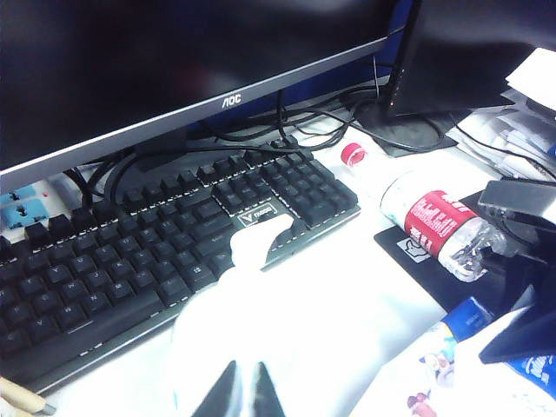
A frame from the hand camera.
[request] how much to move the arm left or right and up or down so it lines up with the monitor near x=102, y=77
Report lengths in millimeters.
[reply] Shift it 115mm left and 28mm up.
[request] how far r the fingers from the black keyboard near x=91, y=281
Report lengths in millimeters.
[reply] Estimated at 267mm.
[request] Please estimate how far the monitor near x=102, y=77 lies ahead of the gripper tips along its pointing axis. Report lengths in millimeters.
[reply] Around 210mm forward.
